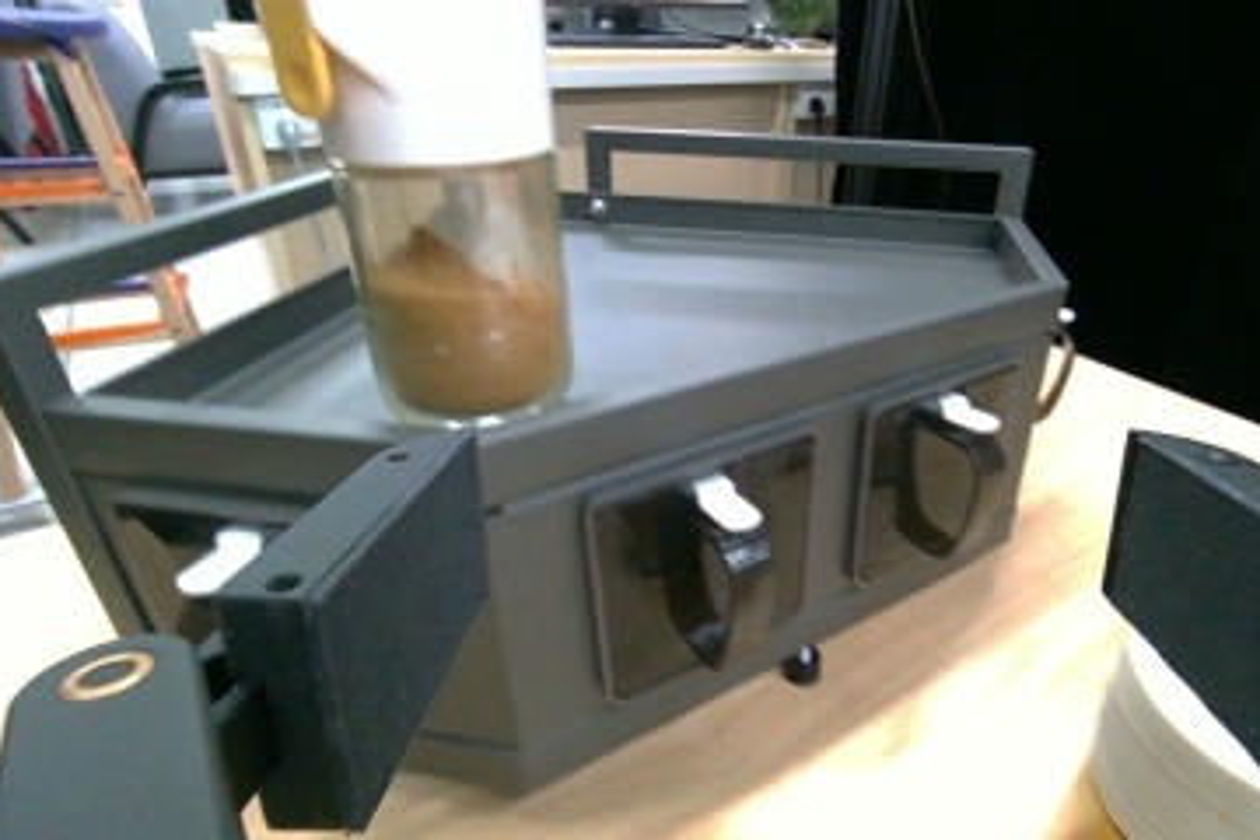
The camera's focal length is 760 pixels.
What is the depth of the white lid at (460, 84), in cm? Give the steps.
Actual span ≈ 4.6 cm
Edges: (334, 84), (547, 84)
Span in pixels = 547 - 334 = 213 px
Depth = focal length · actual span / span in pixels = 760 · 4.6 / 213 = 16.4 cm
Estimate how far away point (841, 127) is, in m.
1.374
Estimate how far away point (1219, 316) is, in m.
1.086
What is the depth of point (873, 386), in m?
0.254
